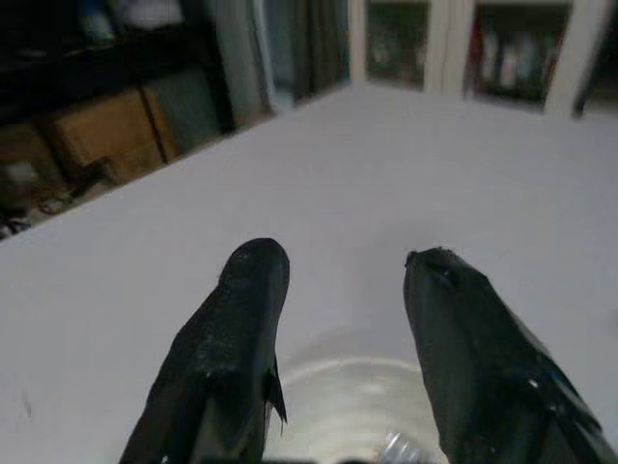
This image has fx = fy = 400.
please estimate depth for pixel (454, 14)
Reply in plain English.
Answer:
In this image, the depth of pixel (454, 14) is roughly 918 mm.
Given pixel (34, 421) and pixel (441, 436), return the one closer to the camera. Reply in plain English.
Answer:
Between pixel (34, 421) and pixel (441, 436), the one closer to the camera is pixel (441, 436).
which is nearer, pixel (469, 298) or pixel (374, 436)
Reply in plain English.
Answer:
Of pixel (469, 298) and pixel (374, 436), the one in front from the camera's view is pixel (469, 298).
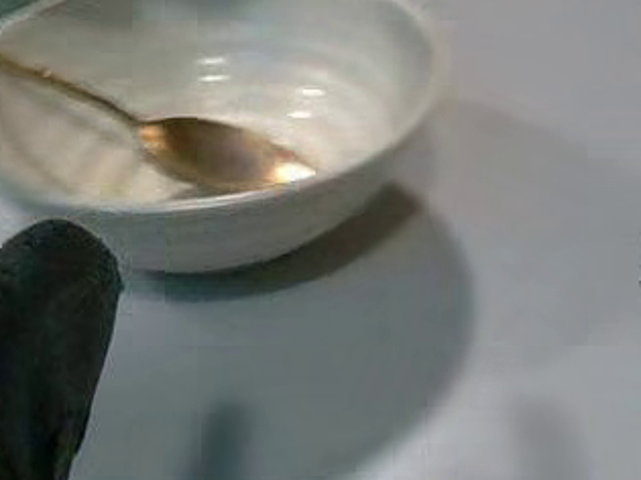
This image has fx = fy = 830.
please estimate depth for pixel (129, 29)
Reply in plain English.
Answer:
In this image, the depth of pixel (129, 29) is roughly 307 mm.
Given pixel (25, 129) and pixel (5, 352), return the one closer to the camera. Reply in plain English.
Answer:
Between pixel (25, 129) and pixel (5, 352), the one closer to the camera is pixel (5, 352).
which is nearer, pixel (249, 434) or pixel (389, 257)
Reply in plain English.
Answer:
Of pixel (249, 434) and pixel (389, 257), the one in front from the camera's view is pixel (249, 434).
